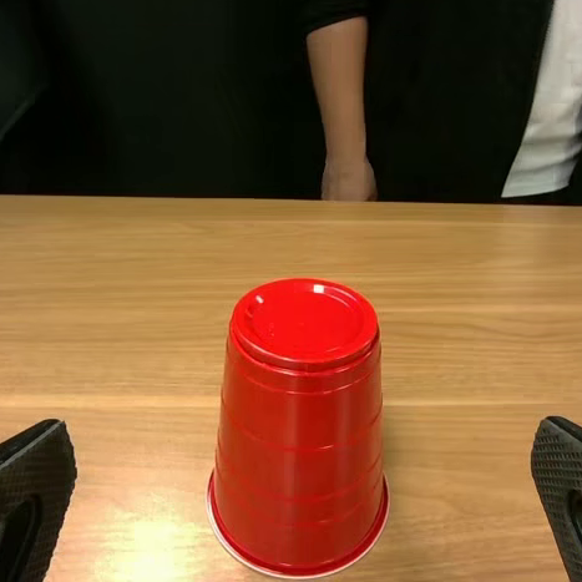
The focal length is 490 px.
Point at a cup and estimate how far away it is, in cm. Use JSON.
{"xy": [298, 491], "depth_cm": 20.2}
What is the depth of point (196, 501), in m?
0.253
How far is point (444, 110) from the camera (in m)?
0.616
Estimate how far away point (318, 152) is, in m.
0.655
